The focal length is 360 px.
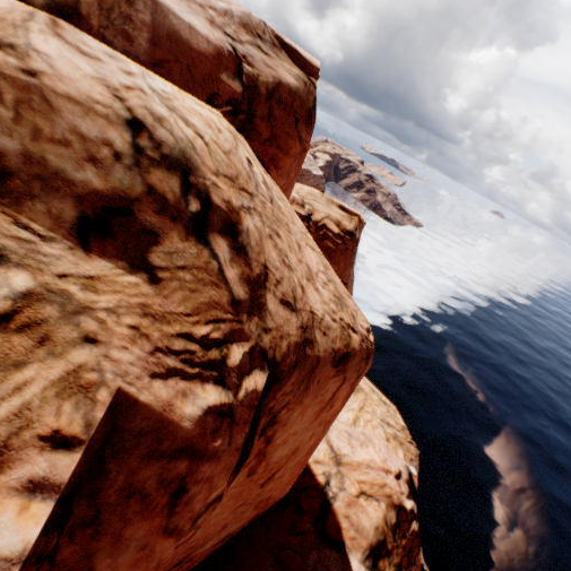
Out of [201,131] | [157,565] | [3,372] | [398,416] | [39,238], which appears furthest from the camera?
[398,416]

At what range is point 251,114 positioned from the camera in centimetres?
1116

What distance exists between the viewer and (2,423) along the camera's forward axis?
2.71 m

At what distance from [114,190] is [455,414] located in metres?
56.0

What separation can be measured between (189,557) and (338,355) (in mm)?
6721

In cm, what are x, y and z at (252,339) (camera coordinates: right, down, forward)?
(-56, 89, 599)

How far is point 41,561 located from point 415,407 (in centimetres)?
5067

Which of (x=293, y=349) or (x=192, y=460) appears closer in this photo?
(x=192, y=460)

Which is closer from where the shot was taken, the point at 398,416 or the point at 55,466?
the point at 55,466

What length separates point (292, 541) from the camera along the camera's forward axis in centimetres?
1341

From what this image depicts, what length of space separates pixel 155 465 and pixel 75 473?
1042mm

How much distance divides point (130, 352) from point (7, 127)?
8.85 feet

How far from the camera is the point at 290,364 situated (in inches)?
275

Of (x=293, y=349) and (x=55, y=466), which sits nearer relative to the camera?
(x=55, y=466)

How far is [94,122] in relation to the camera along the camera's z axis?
4.29 meters

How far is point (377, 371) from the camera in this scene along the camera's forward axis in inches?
1992

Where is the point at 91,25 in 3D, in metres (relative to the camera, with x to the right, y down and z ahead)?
(-3.86, -5.15, 6.80)

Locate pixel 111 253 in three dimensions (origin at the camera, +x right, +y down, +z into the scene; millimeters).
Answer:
(-2095, -386, 4220)

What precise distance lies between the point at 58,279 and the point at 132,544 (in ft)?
9.53

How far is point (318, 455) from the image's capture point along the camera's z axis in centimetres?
1576

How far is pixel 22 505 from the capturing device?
2614 millimetres

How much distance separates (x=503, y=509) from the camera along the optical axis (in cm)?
4077

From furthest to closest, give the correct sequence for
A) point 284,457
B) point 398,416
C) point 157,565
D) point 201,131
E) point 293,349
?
point 398,416, point 284,457, point 293,349, point 201,131, point 157,565
